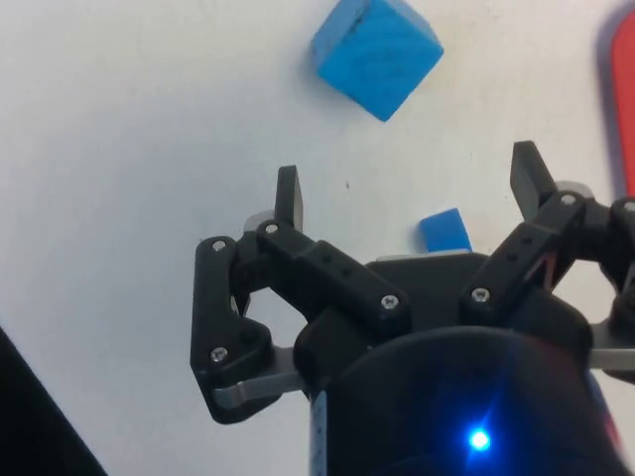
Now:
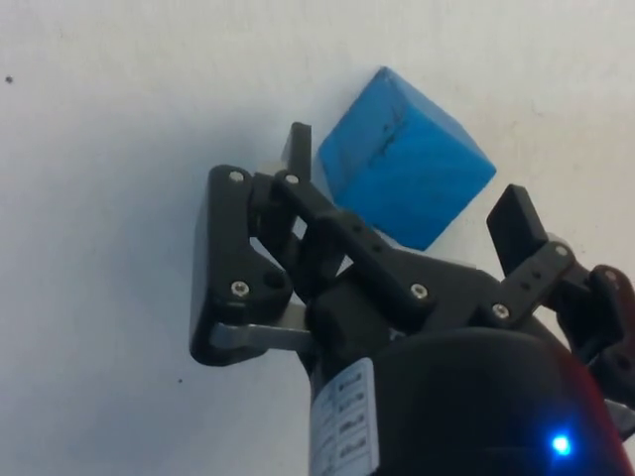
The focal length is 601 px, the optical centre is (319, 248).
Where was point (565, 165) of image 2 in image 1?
[517, 61]
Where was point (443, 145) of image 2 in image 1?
[400, 26]
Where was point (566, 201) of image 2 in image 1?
[519, 94]
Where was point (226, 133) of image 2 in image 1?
[238, 22]
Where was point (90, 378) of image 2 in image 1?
[130, 230]
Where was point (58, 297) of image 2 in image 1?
[106, 157]
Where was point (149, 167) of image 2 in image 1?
[178, 49]
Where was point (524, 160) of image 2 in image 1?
[482, 55]
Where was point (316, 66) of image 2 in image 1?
out of view
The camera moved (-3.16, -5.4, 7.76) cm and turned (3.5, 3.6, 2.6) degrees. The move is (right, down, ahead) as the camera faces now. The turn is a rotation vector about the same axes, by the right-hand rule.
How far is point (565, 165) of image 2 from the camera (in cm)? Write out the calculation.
Match in image 1: (517, 61)
Lens distortion: small
With the camera's turn undone = (517, 61) rotated by (-3.5, -3.6, -2.6) degrees = (465, 96)
Shift in x = 465 - 565 = -100 px
Pixels from centre = 465 - 319 = 146 px
Depth = (focal length * move right - pixels from centre * move ahead) / shift = (601 * (-3.16) - 146 * 7.76) / (-100) = (-1899.16 - 1132.96) / (-100) = -3032.12 / (-100) = 30.3 cm
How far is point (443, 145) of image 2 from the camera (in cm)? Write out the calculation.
Match in image 1: (400, 26)
Lens distortion: small
With the camera's turn undone = (400, 26) rotated by (-3.5, -3.6, -2.6) degrees = (352, 66)
Shift in x = 352 - 443 = -91 px
Pixels from centre = 352 - 319 = 33 px
Depth = (focal length * move right - pixels from centre * move ahead) / shift = (601 * (-3.16) - 33 * 7.76) / (-91) = (-1899.16 - 256.08) / (-91) = -2155.24 / (-91) = 23.7 cm
